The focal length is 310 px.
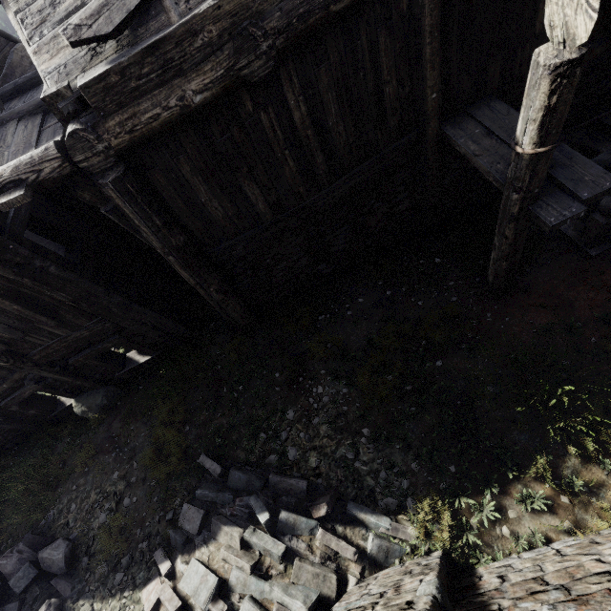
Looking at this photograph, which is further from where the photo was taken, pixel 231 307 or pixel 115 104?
pixel 231 307

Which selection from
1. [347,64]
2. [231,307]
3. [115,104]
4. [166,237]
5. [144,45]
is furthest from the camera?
[231,307]

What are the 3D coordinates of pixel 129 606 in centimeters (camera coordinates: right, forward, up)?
(-305, 529, -521)

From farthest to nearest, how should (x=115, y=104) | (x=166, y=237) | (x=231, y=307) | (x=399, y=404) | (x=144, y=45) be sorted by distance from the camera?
(x=231, y=307)
(x=399, y=404)
(x=166, y=237)
(x=115, y=104)
(x=144, y=45)

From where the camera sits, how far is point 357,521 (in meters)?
4.79

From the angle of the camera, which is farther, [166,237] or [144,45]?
[166,237]

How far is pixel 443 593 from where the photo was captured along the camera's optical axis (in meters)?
2.85

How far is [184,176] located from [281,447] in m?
5.06

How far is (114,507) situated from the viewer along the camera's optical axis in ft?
20.9

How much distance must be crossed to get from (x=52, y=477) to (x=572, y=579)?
964cm

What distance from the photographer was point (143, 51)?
356 centimetres

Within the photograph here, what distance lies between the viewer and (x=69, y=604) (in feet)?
18.3

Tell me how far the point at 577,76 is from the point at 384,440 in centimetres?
525

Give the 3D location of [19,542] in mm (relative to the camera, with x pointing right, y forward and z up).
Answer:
(-6435, 6875, -5339)

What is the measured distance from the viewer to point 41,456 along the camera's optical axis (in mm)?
7750

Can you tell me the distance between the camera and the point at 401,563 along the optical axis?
4418mm

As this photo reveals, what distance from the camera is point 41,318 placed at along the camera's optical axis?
18.9 ft

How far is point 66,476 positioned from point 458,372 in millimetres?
9024

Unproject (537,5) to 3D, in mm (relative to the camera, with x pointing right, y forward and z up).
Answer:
(3365, 4422, 4346)

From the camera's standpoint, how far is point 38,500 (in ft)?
22.7

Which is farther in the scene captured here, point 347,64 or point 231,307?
point 231,307

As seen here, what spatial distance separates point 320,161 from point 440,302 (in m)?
3.68

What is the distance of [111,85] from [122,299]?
3967 millimetres
